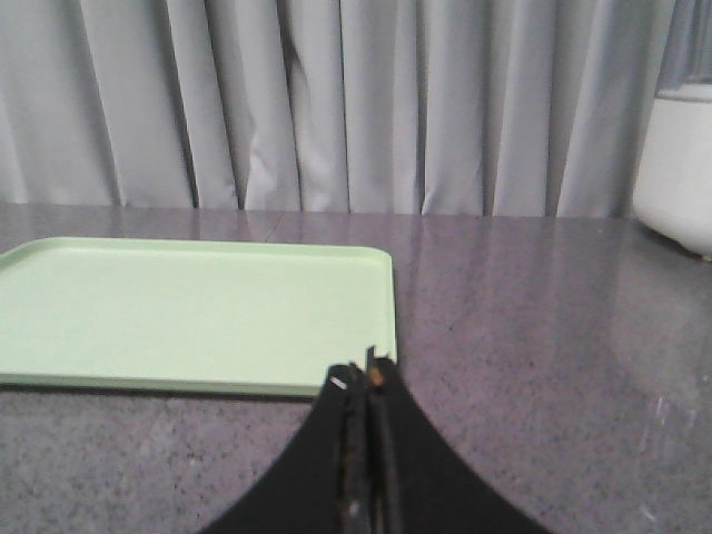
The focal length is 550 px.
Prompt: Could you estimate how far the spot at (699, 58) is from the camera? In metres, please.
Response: 0.663

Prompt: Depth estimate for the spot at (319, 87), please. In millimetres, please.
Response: 723

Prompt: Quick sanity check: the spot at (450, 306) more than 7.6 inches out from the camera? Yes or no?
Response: Yes

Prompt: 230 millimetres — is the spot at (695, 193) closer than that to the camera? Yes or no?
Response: No

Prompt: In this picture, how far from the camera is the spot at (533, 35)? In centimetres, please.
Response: 67.5

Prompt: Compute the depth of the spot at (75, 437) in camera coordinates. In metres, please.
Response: 0.301

